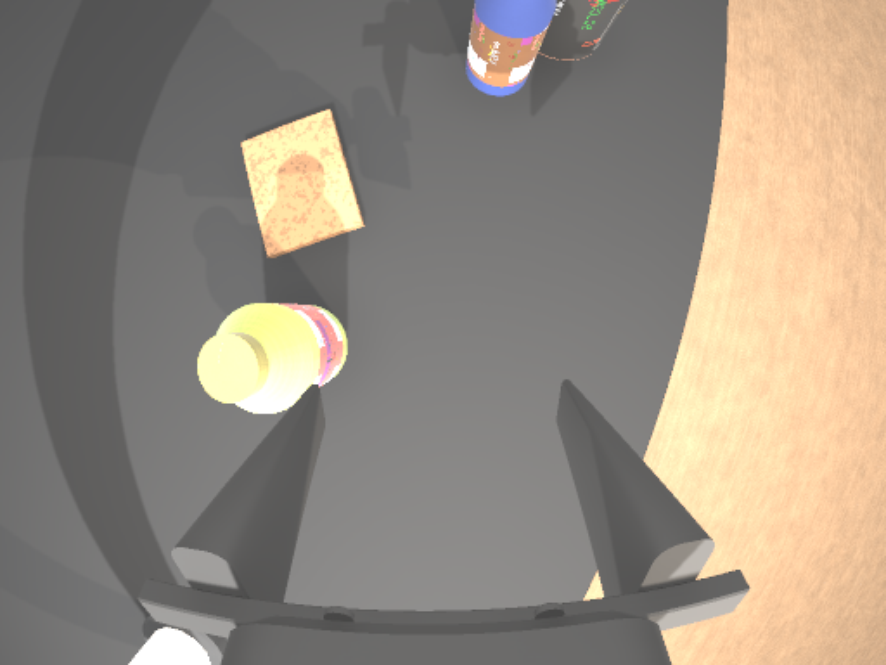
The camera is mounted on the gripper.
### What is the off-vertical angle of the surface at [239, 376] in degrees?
About 90 deg.

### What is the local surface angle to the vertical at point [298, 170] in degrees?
About 90 deg.

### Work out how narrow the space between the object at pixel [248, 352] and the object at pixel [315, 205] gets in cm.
About 4 cm.

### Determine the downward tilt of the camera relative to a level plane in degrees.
About 87 deg.

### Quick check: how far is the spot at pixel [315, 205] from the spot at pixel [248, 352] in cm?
About 15 cm.

